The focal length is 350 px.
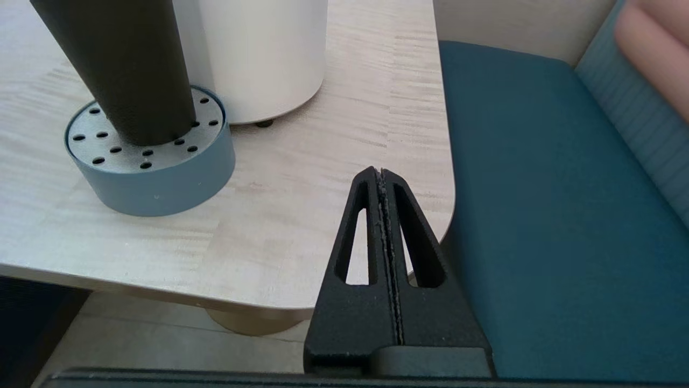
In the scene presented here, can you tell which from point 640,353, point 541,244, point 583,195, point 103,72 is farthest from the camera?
point 583,195

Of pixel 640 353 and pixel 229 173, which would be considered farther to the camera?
pixel 640 353

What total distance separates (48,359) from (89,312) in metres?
0.137

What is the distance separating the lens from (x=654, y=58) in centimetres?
85.5

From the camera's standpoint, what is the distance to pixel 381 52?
49.5cm

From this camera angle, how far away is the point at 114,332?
3.169ft

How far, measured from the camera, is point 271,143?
345 millimetres

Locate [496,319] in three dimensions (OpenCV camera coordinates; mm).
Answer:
(235, 194, 538)

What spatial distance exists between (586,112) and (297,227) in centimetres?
98.9

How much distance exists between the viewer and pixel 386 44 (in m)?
0.512

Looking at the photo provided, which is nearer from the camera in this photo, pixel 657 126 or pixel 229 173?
pixel 229 173

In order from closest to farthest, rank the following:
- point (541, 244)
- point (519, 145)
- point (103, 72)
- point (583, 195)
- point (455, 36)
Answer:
point (103, 72) < point (541, 244) < point (583, 195) < point (519, 145) < point (455, 36)

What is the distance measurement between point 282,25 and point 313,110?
10.7 centimetres

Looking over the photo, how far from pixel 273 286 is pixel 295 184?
101 millimetres

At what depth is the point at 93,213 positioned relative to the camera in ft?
0.895

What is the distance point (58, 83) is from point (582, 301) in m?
0.802

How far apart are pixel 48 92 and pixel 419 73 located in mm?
438

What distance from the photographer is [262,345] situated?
0.958m

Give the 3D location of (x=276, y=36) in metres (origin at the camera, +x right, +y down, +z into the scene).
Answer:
(-0.060, -0.138, 0.298)

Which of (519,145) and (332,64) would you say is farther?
(519,145)

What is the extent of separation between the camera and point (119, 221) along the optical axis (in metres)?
0.270

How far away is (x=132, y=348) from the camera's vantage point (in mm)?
940

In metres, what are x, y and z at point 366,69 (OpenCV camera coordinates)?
(0.027, -0.166, 0.456)
